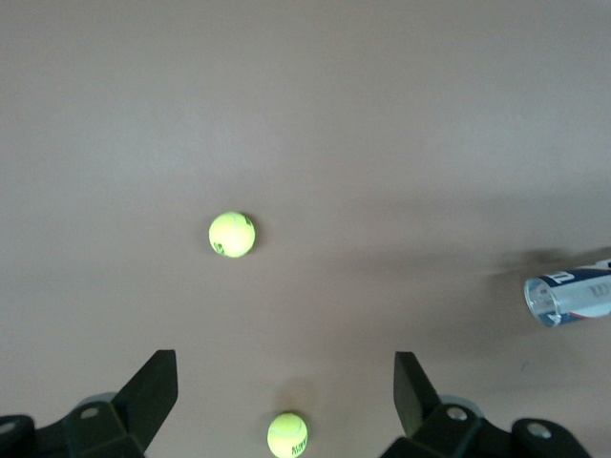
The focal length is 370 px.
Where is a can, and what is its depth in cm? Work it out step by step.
Position in the image: (565, 296)
Edge pixels: (566, 271), (578, 320)
Apparent span = √((578 - 566)² + (320 - 271)²) = 50 px
Physical span ≈ 7.2 cm
Distance = focal length × physical span / apparent span = 370 × 7.2 / 50 = 53.3 cm
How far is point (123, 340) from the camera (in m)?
0.629
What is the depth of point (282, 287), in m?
0.613
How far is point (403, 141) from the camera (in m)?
0.574
